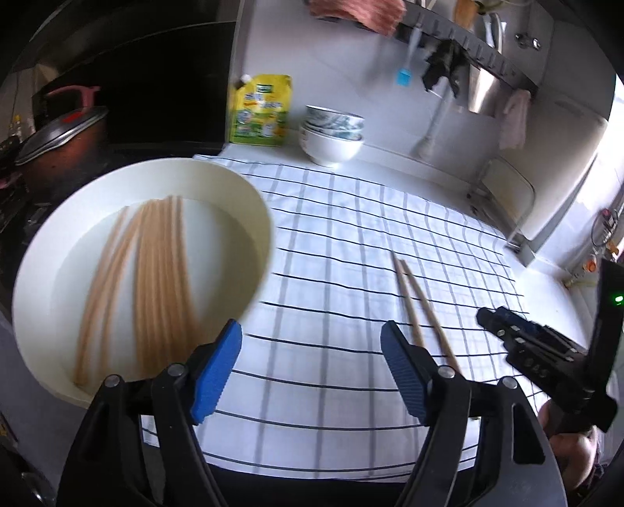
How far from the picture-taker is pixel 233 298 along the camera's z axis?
0.204m

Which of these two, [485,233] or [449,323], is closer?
[449,323]

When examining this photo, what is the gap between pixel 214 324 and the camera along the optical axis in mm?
183

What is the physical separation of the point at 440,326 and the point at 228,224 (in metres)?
0.284

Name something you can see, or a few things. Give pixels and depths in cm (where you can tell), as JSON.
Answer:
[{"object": "lid", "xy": [58, 137]}, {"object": "yellow pouch", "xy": [261, 111], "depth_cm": 44.8}, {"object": "checked cloth", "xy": [351, 242], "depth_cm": 32.2}, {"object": "white plate", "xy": [241, 195], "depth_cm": 24.6}]

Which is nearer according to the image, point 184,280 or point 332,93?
point 184,280

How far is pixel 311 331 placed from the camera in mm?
223

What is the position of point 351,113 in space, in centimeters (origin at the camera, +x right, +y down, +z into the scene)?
(9.2, -34.0, 46.6)

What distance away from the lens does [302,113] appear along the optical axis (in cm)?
47.1

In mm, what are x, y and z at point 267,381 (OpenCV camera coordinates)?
(-37, 101, 181)

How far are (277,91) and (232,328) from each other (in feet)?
1.722

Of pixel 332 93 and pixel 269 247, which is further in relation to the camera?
pixel 332 93

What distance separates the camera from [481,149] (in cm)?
47.2

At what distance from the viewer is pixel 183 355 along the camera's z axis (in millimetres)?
158

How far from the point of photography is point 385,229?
14.19 inches

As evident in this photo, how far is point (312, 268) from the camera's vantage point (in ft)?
0.909

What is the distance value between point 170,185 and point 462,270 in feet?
1.494

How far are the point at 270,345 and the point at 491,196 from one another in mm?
728
